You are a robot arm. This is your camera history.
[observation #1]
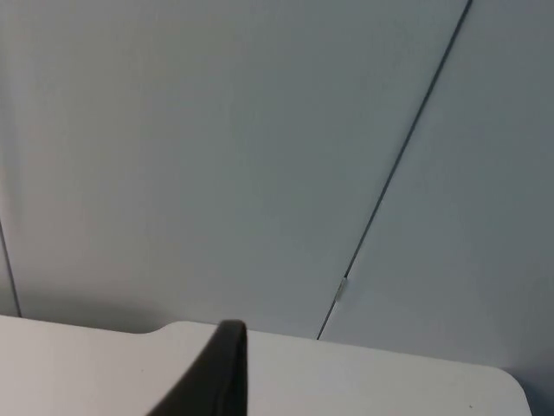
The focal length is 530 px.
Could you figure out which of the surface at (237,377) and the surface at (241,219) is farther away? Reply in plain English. The surface at (241,219) is further.
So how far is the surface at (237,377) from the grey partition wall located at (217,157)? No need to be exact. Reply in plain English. I get 17 inches.
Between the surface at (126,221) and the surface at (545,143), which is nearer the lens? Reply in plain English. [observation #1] It looks like the surface at (545,143) is nearer.
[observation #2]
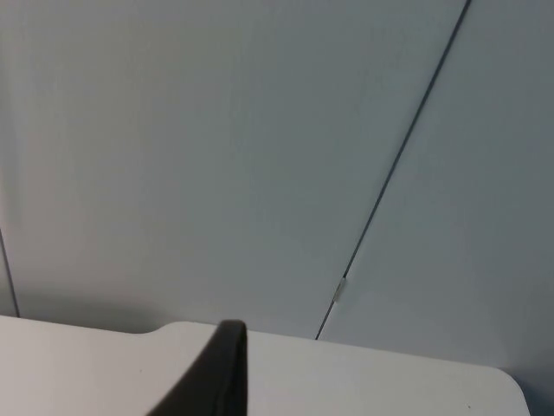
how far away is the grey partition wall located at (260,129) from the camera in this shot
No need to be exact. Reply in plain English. Its depth is about 20 inches.
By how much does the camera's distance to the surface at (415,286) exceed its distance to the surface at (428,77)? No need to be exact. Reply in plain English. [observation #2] Around 8 inches deeper.
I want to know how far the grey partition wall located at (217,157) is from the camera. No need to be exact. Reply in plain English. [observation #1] I'd say 21 inches.
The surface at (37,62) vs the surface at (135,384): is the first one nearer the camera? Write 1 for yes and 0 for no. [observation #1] 1
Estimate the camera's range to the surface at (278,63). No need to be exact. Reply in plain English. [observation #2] Estimated at 18 inches.
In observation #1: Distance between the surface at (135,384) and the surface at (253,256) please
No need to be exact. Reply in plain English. They're about 8 inches apart.
